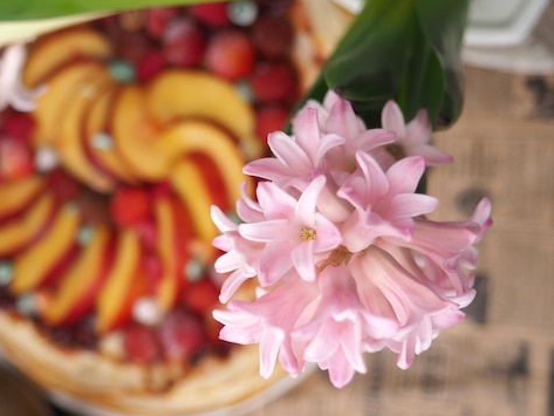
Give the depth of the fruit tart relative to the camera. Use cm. About 64.9 cm
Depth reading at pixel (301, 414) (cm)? About 67.1 cm
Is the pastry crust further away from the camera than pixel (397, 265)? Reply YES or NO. YES
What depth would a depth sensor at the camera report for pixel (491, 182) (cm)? About 61.9 cm
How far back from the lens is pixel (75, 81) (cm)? About 64.7 cm
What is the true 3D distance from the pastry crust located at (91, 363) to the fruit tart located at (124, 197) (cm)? About 9.8 cm
